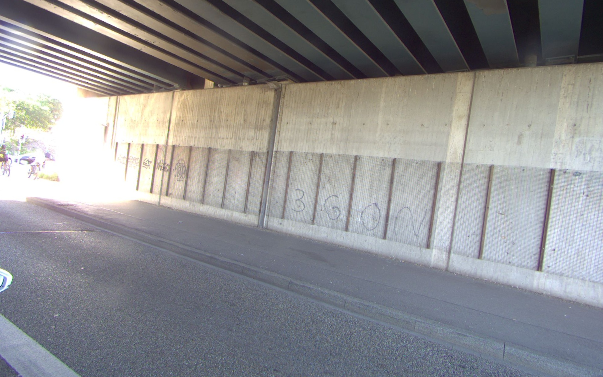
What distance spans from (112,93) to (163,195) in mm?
8001

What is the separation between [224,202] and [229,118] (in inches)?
113

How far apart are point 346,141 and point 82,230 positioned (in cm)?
698

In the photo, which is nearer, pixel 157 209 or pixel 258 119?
pixel 258 119

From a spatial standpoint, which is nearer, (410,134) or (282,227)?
(410,134)

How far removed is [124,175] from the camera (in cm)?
1415

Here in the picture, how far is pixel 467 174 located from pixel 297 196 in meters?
4.55

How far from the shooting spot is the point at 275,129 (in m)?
9.90

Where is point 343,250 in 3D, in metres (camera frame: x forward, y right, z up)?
(7.99, 1.04, -1.32)

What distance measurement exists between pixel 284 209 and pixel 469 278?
5160mm

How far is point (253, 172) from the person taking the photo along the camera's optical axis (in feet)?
33.5

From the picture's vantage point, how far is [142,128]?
1373 centimetres

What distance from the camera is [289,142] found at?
957cm

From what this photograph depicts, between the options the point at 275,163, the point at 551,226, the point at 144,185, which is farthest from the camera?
the point at 144,185

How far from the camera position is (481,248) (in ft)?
22.3

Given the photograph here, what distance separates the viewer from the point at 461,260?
22.9 ft

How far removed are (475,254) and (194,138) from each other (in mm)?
10047

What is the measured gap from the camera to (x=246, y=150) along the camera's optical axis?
34.3 ft

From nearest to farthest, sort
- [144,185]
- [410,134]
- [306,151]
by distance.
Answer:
[410,134] < [306,151] < [144,185]

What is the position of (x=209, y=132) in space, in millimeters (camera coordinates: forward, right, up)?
(11479, -3468, 2293)

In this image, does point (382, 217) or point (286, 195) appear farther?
point (286, 195)

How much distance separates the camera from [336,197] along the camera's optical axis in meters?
8.64

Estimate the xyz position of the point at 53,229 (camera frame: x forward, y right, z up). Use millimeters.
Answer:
(7044, -5665, -720)
